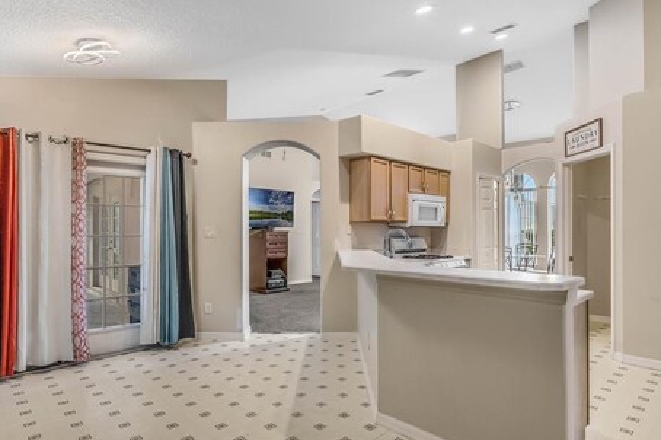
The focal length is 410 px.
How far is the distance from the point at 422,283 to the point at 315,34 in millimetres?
2777

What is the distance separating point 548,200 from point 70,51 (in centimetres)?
966

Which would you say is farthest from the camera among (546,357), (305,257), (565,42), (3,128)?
(305,257)

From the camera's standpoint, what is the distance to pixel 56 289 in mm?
3608

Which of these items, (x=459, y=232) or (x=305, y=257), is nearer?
(x=459, y=232)

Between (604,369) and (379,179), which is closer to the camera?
(604,369)

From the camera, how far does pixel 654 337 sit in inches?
142

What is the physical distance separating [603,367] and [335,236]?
2830 millimetres

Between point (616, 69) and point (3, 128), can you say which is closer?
point (3, 128)

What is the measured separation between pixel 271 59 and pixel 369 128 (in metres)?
1.29

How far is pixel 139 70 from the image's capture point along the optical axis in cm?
400

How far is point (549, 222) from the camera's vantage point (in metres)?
9.04

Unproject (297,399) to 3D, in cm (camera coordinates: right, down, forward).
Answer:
(-24, 132, 294)

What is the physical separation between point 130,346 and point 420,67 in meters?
5.04

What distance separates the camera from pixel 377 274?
8.18 feet

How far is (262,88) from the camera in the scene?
5.55 m

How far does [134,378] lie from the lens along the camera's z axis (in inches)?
133

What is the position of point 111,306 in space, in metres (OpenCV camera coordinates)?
(-2.26, 0.90, 4.14)

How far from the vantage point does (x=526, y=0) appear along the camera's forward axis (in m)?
4.04

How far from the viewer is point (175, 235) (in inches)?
167

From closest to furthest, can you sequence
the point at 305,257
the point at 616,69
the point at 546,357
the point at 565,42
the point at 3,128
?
the point at 546,357
the point at 3,128
the point at 616,69
the point at 565,42
the point at 305,257

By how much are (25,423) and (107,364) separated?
1119 millimetres

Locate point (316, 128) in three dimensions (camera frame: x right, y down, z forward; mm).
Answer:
(-163, -1049, 4733)
